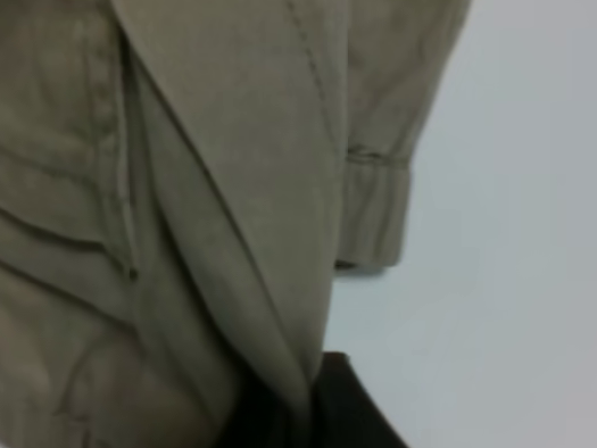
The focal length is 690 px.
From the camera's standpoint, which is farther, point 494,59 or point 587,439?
point 587,439

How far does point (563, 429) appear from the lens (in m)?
0.384

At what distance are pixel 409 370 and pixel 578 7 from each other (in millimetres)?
184

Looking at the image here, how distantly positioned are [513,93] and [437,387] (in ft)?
0.476

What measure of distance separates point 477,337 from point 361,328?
2.55 inches

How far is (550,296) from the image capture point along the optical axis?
1.171 ft

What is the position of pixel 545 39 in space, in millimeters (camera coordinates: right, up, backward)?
(111, 83, -319)

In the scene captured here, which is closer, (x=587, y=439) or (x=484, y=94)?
(x=484, y=94)

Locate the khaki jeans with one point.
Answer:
(195, 183)

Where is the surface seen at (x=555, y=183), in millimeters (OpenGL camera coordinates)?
(124, 19, -340)

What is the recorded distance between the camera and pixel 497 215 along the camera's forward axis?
0.334 metres

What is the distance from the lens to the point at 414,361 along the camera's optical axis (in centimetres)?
33.8

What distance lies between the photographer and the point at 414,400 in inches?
13.53

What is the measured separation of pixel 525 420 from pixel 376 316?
0.374 ft

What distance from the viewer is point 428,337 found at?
1.106ft

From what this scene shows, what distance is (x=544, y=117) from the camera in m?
0.329

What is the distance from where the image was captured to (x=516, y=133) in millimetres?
326
